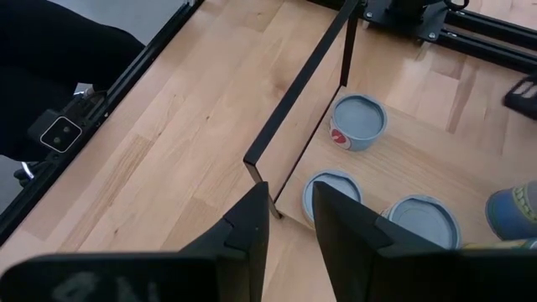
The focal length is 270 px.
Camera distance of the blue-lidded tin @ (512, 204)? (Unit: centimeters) 27.4
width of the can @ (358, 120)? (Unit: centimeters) 6.3
